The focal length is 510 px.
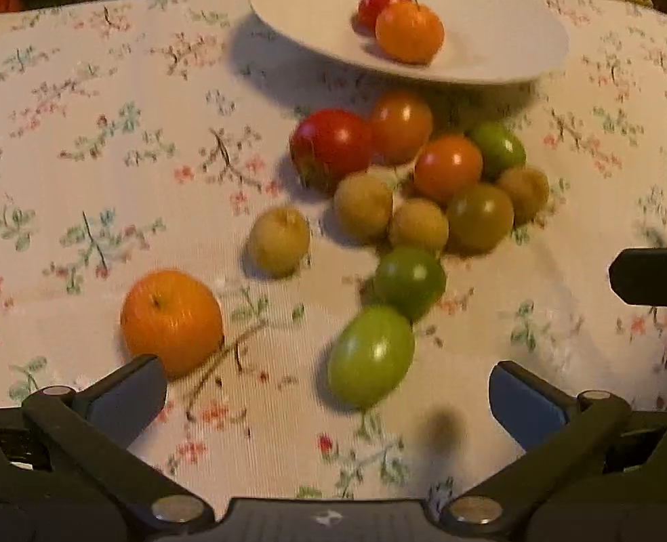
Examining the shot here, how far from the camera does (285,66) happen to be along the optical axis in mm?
290

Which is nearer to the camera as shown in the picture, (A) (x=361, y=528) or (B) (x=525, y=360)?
(A) (x=361, y=528)

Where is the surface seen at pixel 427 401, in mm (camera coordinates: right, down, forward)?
(33, 47, 175)

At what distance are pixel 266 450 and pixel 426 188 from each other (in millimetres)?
132

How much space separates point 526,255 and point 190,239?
5.79 inches

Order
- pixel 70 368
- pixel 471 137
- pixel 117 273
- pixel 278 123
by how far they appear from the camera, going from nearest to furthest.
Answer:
pixel 70 368, pixel 117 273, pixel 471 137, pixel 278 123

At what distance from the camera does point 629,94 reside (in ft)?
1.010

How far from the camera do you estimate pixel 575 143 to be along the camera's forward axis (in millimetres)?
264

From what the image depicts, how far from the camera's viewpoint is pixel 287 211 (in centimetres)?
19.6

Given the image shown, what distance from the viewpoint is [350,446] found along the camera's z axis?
16.4 cm

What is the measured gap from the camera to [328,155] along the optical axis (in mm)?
214

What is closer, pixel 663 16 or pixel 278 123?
pixel 278 123

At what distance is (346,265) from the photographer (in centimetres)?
20.8

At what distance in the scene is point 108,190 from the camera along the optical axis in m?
0.225

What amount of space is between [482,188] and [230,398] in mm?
135

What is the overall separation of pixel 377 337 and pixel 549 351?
7.6 cm

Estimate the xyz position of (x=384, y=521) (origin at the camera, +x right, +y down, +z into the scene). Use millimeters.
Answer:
(7, 33, 61)

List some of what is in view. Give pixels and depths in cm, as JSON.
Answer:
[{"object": "green tomato", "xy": [371, 356], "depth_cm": 16.2}, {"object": "red tomato", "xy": [381, 3], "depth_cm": 29.6}]
